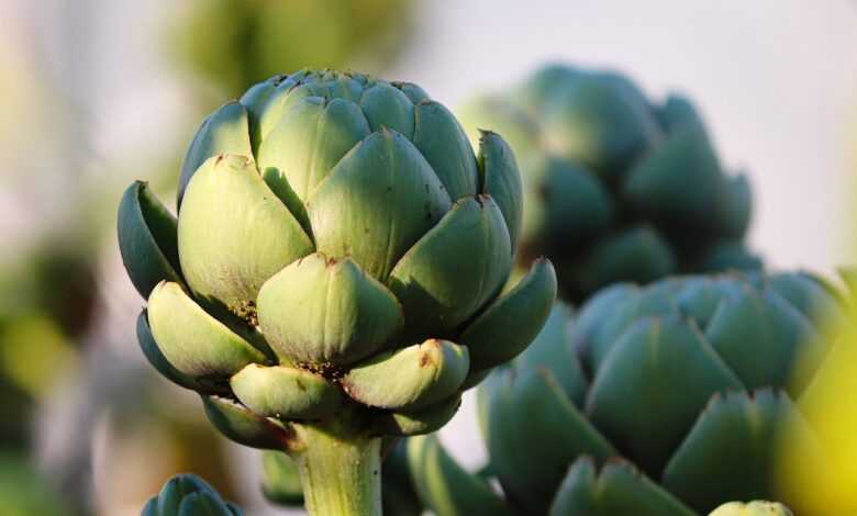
How wide is the artichoke crown @ (333, 255), so I know how far to open the claw?
[A] 0.168 metres
[B] 0.085 metres
[C] 0.331 metres
[D] 0.653 metres
B
So how far away from us is the artichoke leaf @ (656, 388) in this picture?
[A] 0.831 metres
[B] 0.565 metres
B
Looking at this photo, what's the depth of the artichoke crown @ (333, 255)?
[A] 0.972 metres
[B] 1.424 metres
[C] 0.452 metres
[D] 0.663 metres
C
